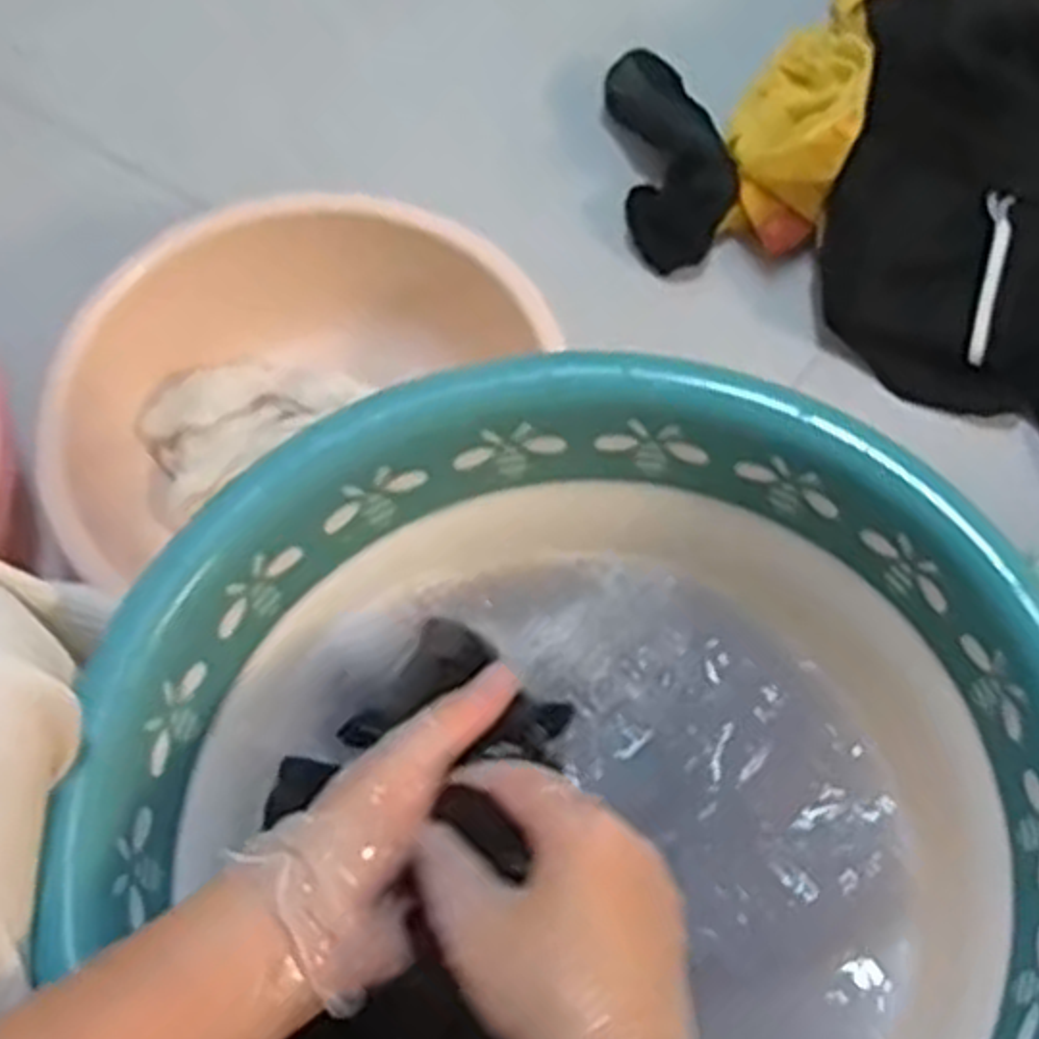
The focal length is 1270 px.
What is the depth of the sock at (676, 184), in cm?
95.5
